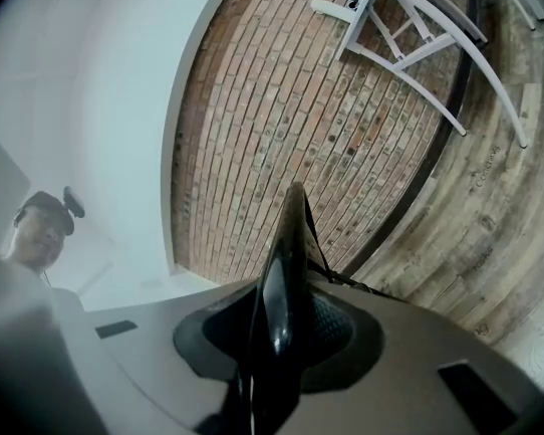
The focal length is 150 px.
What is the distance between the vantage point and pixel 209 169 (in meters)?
0.814

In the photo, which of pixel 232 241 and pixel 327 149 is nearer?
pixel 327 149

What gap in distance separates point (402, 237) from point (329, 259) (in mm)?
475

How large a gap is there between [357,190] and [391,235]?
37.0 cm

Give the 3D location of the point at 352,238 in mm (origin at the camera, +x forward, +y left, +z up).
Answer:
(854, -492, -135)

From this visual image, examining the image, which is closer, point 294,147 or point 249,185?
point 294,147

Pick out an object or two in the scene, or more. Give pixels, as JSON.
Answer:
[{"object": "thin black blade", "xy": [287, 247]}]

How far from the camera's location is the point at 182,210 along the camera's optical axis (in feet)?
3.320

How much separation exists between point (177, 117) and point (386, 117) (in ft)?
3.475

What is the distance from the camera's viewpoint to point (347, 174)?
2.227ft

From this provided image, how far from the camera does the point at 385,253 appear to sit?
2.468ft

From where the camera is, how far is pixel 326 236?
0.880m

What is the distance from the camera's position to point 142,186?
0.799 m

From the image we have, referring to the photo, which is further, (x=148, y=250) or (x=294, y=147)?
(x=148, y=250)

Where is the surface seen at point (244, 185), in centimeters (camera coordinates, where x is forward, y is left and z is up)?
(82.1, 15.4, 17.7)

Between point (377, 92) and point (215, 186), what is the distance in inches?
38.65

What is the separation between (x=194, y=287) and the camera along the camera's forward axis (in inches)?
50.72

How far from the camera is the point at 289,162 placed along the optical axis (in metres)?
0.710
